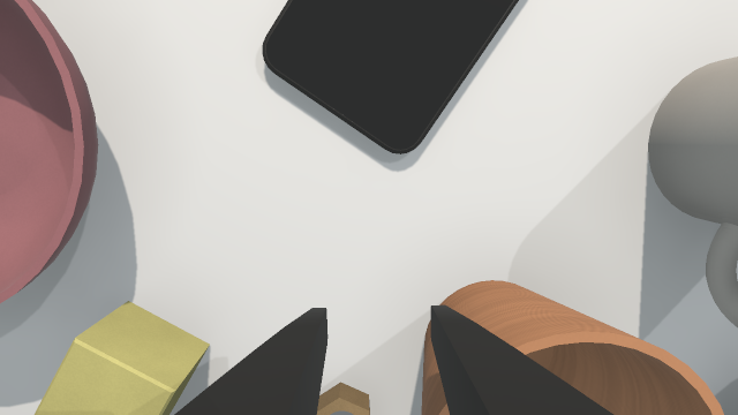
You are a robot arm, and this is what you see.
Tell which is farther away: the block near (125, 367) or the surface at (510, 278). the surface at (510, 278)
Need depth of the cup near (578, 363) from the camera. 19.5 centimetres
How much distance separates the camera from the surface at (280, 150)? 20.2 centimetres
How far away from the viewer does the surface at (676, 119) sit? 18.8 centimetres
How far does the surface at (284, 69) lie from the point of view of this shot? 18.9 centimetres
